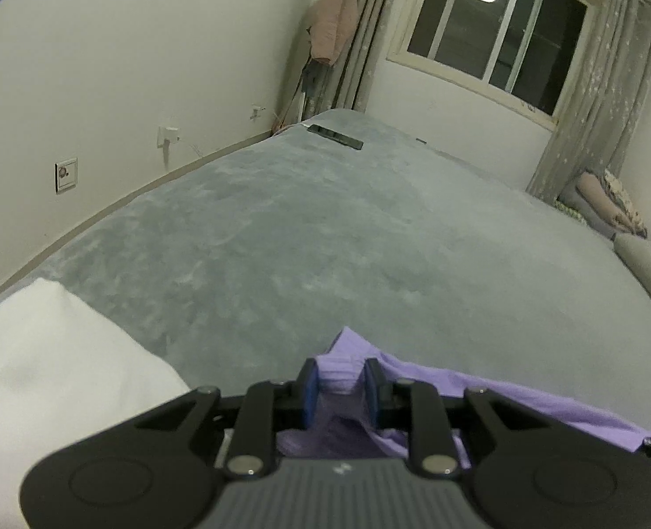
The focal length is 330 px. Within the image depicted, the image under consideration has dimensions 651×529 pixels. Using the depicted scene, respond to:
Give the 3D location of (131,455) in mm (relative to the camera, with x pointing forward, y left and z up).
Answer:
(53, 43, -40)

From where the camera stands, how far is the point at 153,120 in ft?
3.62

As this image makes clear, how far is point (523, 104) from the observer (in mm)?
1992

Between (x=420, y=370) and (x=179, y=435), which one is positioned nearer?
(x=179, y=435)

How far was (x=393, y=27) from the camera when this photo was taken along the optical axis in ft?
6.35

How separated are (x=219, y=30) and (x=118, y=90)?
2.121 feet

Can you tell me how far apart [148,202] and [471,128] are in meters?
2.45

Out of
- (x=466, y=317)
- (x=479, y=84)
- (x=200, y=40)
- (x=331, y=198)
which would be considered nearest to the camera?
(x=466, y=317)

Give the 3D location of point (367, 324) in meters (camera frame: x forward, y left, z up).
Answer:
(0.294, -0.038, -0.055)

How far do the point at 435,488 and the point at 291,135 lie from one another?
0.84 m

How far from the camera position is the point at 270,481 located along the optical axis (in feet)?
0.17

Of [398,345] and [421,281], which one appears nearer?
[398,345]

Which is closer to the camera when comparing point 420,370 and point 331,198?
point 420,370

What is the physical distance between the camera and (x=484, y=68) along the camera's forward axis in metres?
2.03

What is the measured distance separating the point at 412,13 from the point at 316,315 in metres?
2.61

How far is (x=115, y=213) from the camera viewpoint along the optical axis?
312mm

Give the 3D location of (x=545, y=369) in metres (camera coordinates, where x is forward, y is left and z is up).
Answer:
(0.300, -0.251, -0.116)

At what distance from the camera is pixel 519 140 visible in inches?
82.86

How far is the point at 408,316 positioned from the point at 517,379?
5.26 inches

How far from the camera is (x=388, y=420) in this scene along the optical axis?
92mm

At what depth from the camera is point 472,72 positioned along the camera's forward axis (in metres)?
2.08

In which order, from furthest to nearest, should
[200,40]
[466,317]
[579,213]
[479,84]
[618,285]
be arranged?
1. [479,84]
2. [579,213]
3. [200,40]
4. [618,285]
5. [466,317]

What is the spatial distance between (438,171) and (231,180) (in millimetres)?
705
